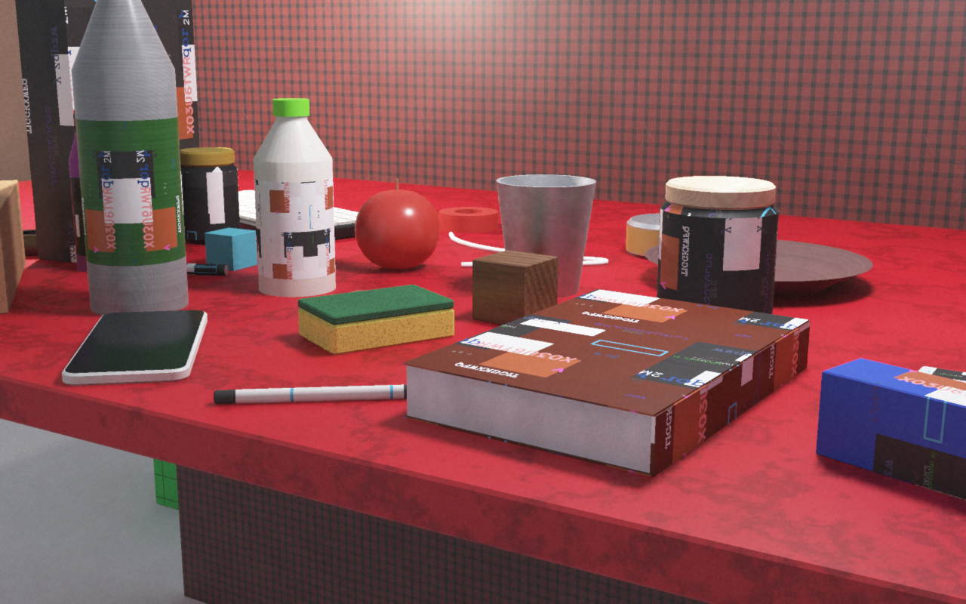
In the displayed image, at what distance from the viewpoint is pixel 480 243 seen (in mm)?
1184

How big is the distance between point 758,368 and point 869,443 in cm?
11.1

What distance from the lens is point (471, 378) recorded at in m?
0.62

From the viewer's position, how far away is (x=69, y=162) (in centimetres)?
102.1

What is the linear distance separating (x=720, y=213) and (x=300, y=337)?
315mm

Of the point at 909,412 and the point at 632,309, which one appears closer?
the point at 909,412

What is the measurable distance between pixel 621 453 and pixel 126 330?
40.1cm

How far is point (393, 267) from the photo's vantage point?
3.410 ft

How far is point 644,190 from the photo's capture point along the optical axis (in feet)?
4.79

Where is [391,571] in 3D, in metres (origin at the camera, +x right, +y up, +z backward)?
(-0.146, -0.429, -1.809)

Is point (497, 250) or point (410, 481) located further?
point (497, 250)

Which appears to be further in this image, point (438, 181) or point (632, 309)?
point (438, 181)

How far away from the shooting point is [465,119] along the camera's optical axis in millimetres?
1574

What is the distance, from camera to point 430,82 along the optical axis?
159.1cm

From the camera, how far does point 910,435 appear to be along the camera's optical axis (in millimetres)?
553

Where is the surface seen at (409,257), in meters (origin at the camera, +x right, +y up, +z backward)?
(-0.067, 0.040, -1.027)

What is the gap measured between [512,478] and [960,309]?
51.1 centimetres
